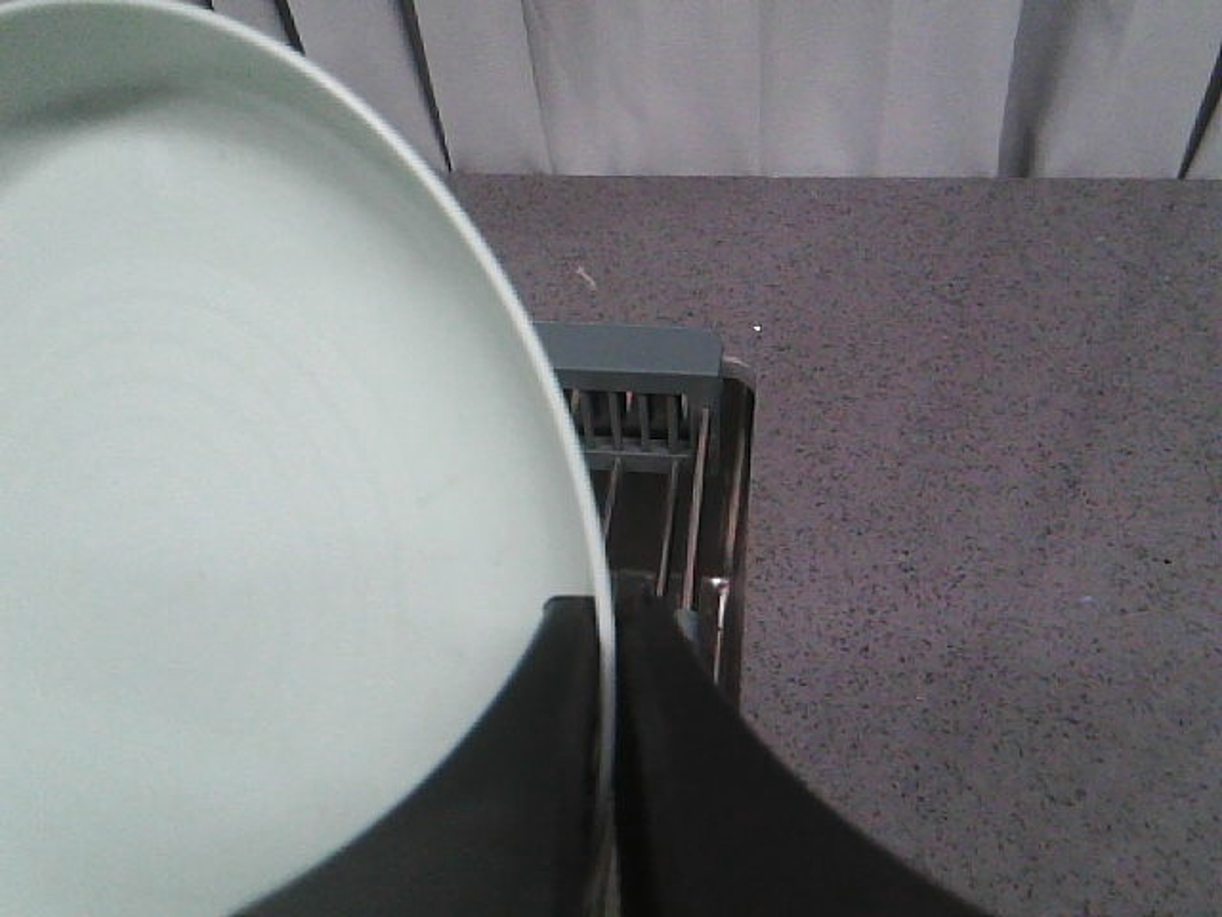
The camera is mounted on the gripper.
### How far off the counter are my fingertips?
about 9.5 in

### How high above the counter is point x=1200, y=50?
about 3.1 in

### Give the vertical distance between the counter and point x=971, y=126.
about 1.3 in

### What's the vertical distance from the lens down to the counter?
about 13.8 in

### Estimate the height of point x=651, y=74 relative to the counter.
about 2.8 in

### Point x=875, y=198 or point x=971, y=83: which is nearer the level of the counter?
point x=875, y=198

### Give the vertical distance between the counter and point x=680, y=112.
about 1.8 in

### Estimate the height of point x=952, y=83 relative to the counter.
about 2.4 in

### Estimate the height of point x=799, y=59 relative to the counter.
about 3.0 in

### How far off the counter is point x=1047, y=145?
about 0.8 in

